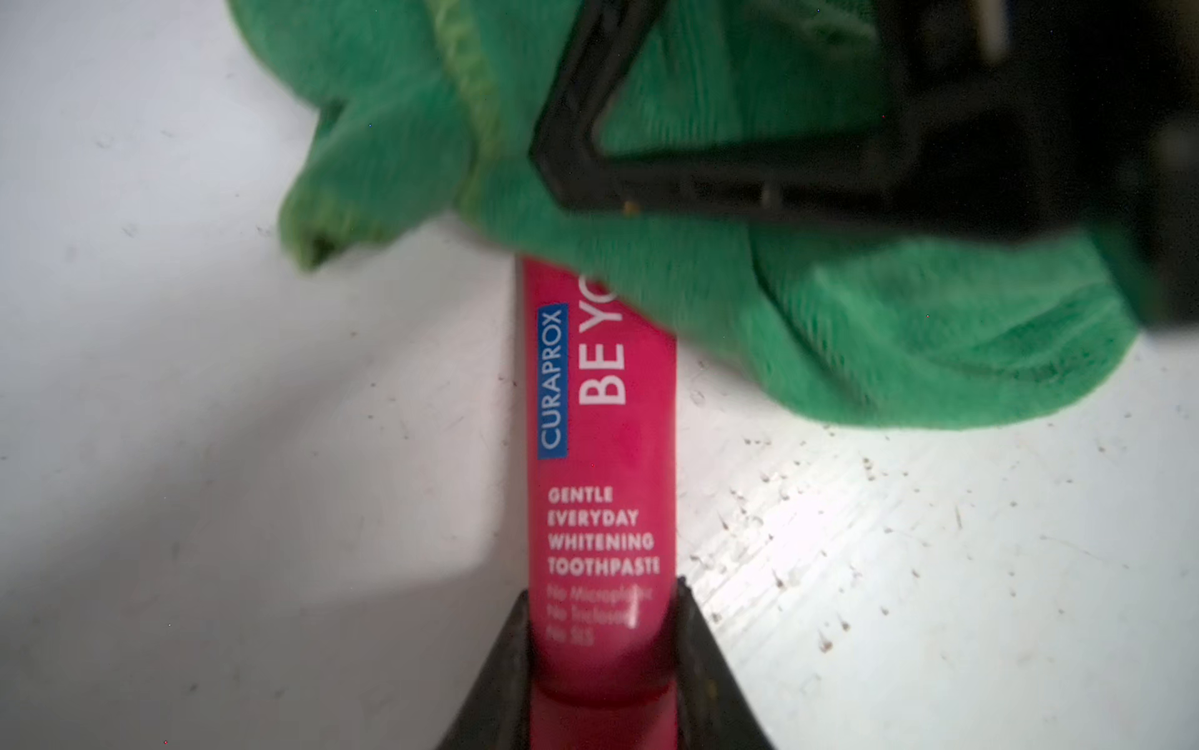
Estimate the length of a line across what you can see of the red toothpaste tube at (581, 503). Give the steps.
True size ≈ 3.1 cm
Edge pixels: (527, 505), (675, 501)
Apparent size = √((675 − 527)² + (505 − 501)²) = 148 px
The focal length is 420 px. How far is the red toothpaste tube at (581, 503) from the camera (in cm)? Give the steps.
Distance = focal length × true size / apparent size = 420 × 3.1 / 148 = 8.8 cm
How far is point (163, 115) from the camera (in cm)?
10.6
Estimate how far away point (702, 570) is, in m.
0.099
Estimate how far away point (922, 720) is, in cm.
9.8
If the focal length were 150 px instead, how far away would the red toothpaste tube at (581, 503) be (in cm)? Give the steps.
Distance = focal length × true size / apparent size = 150 × 3.1 / 148 = 3.1 cm
